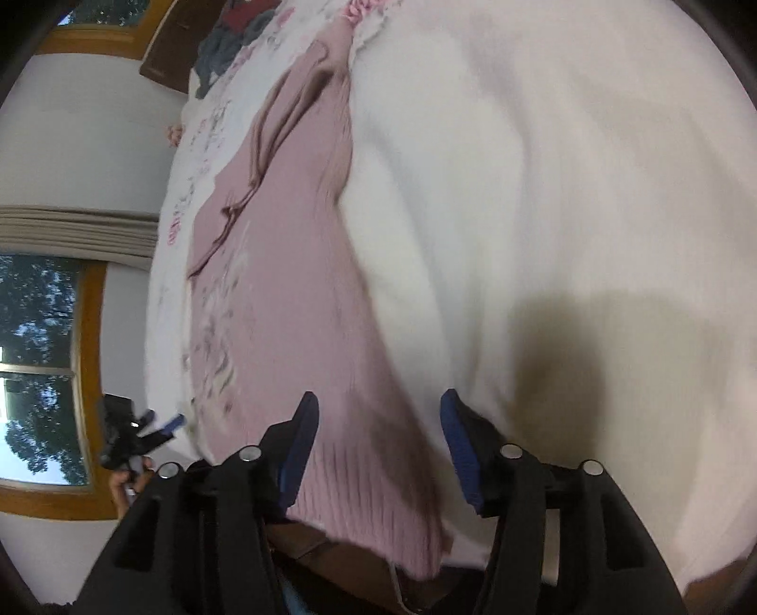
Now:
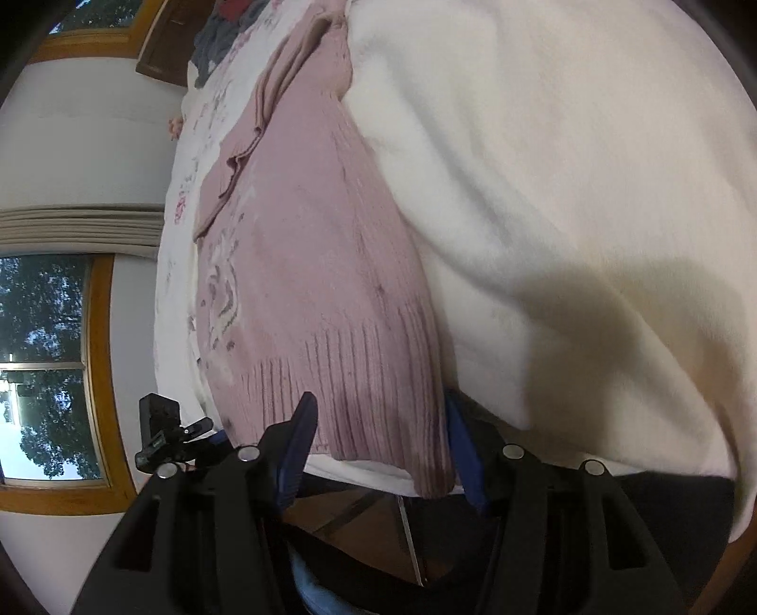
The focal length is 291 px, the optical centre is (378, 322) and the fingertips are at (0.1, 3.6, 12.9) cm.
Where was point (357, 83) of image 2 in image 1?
[353, 184]
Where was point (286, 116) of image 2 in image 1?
[280, 184]
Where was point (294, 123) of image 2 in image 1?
[288, 203]
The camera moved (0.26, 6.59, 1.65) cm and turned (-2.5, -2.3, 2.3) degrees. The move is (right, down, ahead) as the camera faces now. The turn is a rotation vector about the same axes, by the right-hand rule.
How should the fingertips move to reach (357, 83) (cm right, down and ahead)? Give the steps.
Same point in image 1: (353, 184)
Lens distortion: too large to triangulate
Depth by eye ~ 14.2 cm
Right of the camera ~ -1.4 cm
Down from the camera ~ -15.6 cm
From the fingertips = (right, down, depth) - fingertips = (-1.4, -15.6, 14.2) - (0.1, 3.6, 12.9) = (-1.5, -19.2, 1.3) cm
Between the fingers? no
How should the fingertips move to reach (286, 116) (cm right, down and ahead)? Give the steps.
Same point in image 1: (280, 184)
Lens distortion: too large to triangulate
Depth by eye ~ 21.5 cm
Right of the camera ~ -8.8 cm
Down from the camera ~ -19.7 cm
From the fingertips = (right, down, depth) - fingertips = (-8.8, -19.7, 21.5) - (0.1, 3.6, 12.9) = (-8.9, -23.3, 8.6) cm
Between the fingers? no
